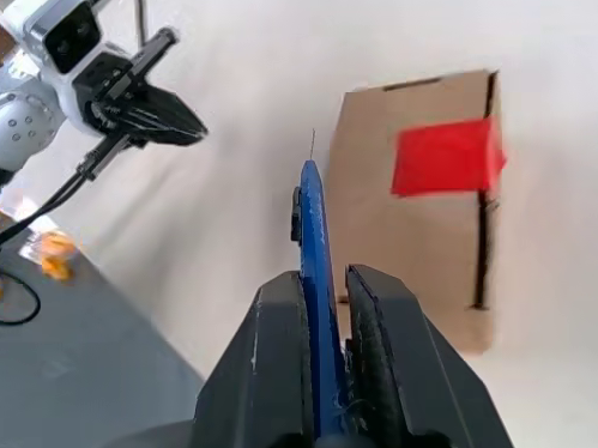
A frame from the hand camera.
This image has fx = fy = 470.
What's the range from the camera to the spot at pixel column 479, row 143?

roughly 23.9 cm

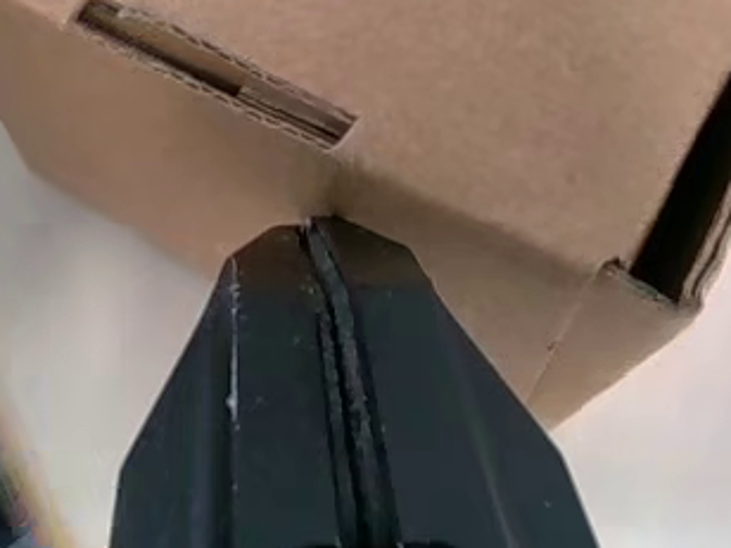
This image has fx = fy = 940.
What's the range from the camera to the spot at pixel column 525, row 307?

roughly 9.3 cm

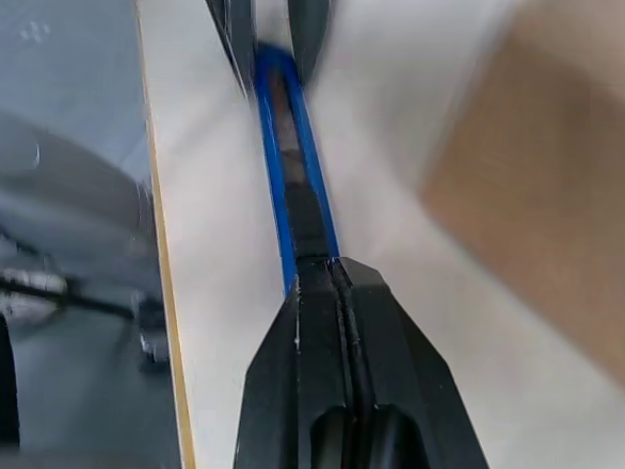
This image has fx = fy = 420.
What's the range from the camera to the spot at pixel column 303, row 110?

roughly 13.7 cm

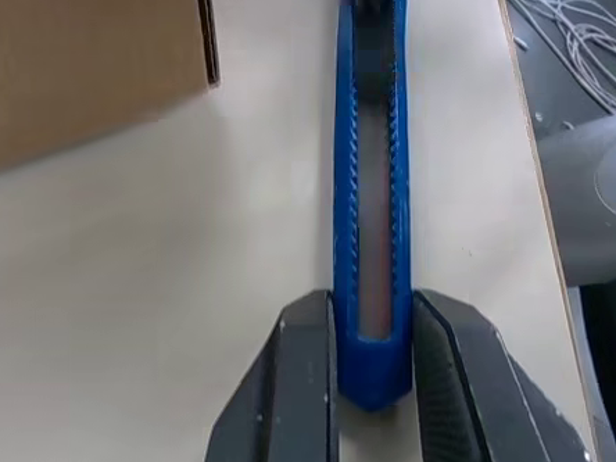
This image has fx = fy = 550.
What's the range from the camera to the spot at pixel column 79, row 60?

roughly 10.0 cm

